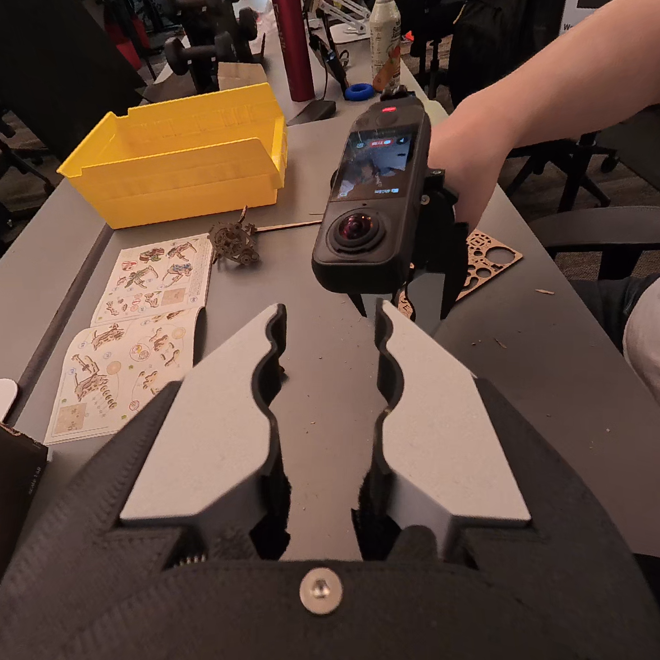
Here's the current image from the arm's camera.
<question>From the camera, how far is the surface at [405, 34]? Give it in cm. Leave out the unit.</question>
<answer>167.8</answer>
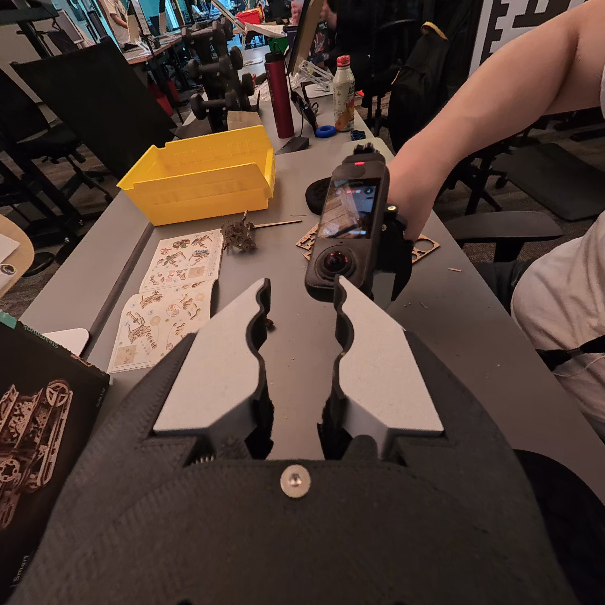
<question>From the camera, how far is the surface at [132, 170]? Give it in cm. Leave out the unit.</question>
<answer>54.5</answer>
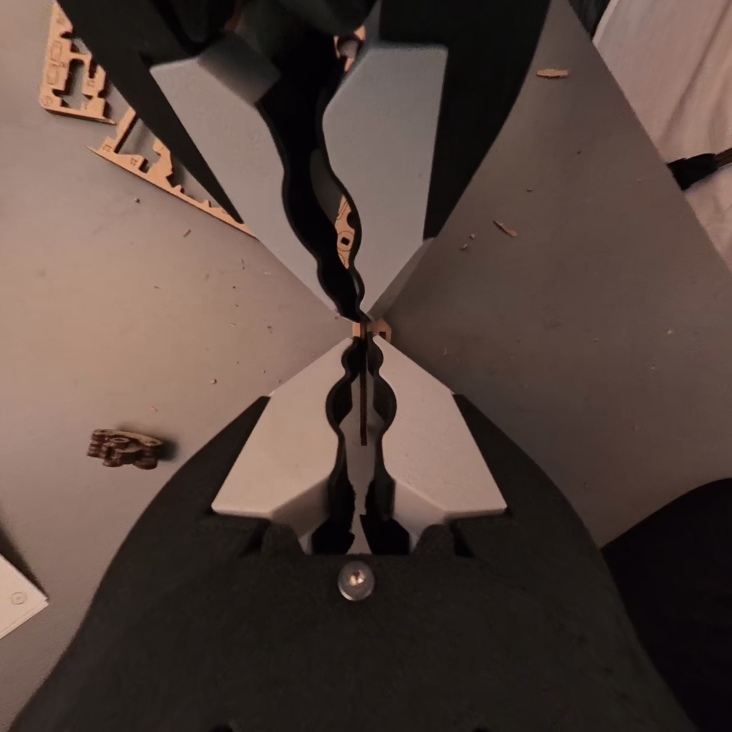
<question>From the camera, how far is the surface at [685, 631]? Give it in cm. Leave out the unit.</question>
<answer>14.8</answer>
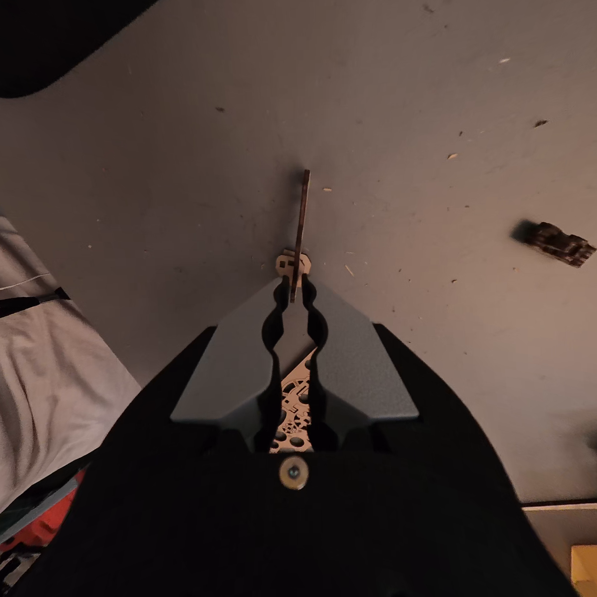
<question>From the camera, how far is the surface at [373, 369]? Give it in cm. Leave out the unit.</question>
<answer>7.7</answer>
